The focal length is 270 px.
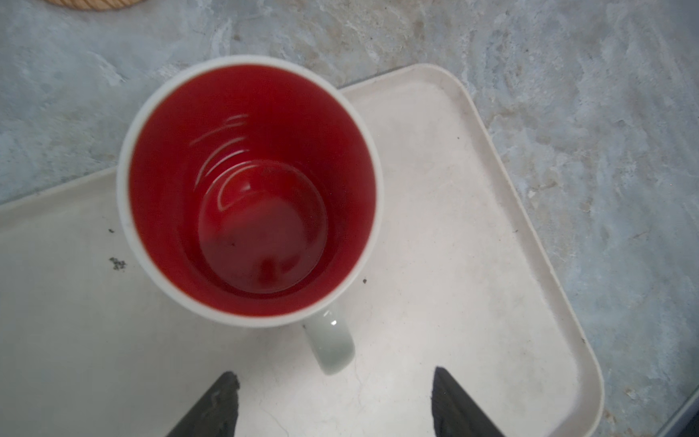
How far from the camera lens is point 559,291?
209 mm

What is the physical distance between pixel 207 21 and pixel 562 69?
309 millimetres

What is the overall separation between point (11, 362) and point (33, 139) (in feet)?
0.355

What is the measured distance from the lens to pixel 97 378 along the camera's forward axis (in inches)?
4.89

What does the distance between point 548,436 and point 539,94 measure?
0.257 meters

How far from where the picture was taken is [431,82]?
0.216m

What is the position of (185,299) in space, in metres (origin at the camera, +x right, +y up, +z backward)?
(-0.047, -0.022, -0.073)

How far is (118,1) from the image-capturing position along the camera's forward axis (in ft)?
0.526

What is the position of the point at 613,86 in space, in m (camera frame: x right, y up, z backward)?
(0.259, 0.121, -0.293)

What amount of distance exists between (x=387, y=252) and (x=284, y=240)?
0.070 m

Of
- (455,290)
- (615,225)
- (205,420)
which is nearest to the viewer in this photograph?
(205,420)

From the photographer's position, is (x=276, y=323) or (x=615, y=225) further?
(x=615, y=225)

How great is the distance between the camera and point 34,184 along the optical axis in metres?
0.134

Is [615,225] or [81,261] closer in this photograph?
[81,261]

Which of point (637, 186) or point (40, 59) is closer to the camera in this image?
point (40, 59)

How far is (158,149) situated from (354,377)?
5.93 inches

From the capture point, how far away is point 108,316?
0.428 ft

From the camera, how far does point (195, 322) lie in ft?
0.466

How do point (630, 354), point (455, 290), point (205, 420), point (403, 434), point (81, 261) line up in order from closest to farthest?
point (205, 420)
point (81, 261)
point (403, 434)
point (455, 290)
point (630, 354)

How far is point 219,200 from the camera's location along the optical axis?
149mm

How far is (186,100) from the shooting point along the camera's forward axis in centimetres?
9.0

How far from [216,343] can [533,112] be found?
0.300 m

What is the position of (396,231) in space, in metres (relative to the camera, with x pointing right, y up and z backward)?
(0.031, -0.009, -0.189)
